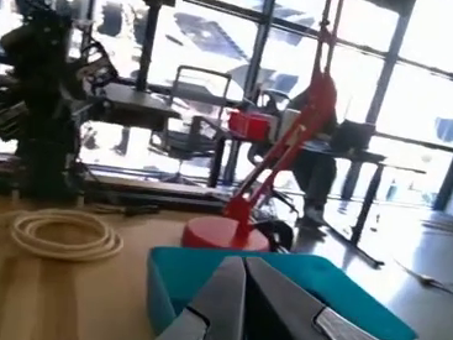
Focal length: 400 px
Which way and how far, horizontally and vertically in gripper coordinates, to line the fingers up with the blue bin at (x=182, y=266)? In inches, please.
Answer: Left: 1.8 inches; down: 7.5 inches
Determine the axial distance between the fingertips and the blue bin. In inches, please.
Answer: Approximately 13.2 inches
